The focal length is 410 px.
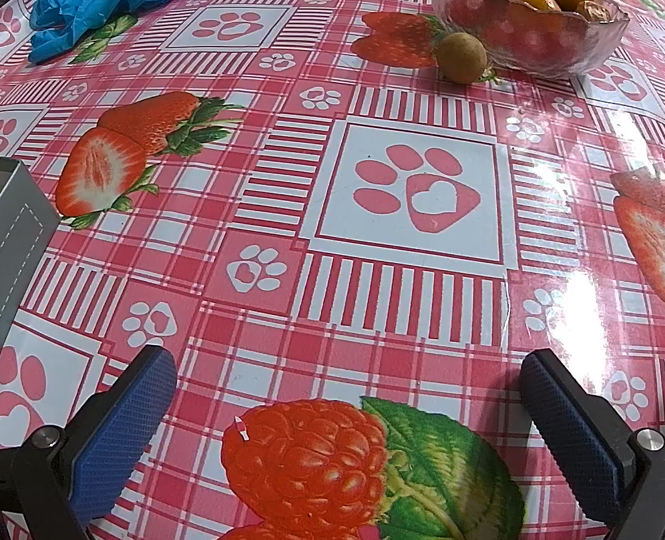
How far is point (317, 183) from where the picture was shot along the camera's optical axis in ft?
0.501

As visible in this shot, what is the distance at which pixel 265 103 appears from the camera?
0.588 feet

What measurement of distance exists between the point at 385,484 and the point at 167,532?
62 mm

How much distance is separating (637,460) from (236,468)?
97 mm

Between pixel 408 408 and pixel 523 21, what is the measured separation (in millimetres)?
177

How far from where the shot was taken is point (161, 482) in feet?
0.322

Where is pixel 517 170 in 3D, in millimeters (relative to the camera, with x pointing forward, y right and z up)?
(154, 76, 40)

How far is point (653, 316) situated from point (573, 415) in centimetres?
7.6

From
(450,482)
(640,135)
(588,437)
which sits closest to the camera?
(588,437)

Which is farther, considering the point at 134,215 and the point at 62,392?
the point at 134,215

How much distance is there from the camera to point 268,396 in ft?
0.368

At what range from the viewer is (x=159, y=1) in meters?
0.254

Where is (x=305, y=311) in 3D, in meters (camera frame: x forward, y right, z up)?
(0.126, -0.008, -0.013)

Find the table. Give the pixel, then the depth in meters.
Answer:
[408, 190], 0.150 meters

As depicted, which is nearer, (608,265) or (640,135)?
(608,265)

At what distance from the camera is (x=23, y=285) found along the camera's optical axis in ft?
0.417

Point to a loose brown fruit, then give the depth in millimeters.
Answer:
[463,58], 171 millimeters

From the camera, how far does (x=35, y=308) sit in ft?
0.413

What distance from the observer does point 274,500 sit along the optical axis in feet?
0.318
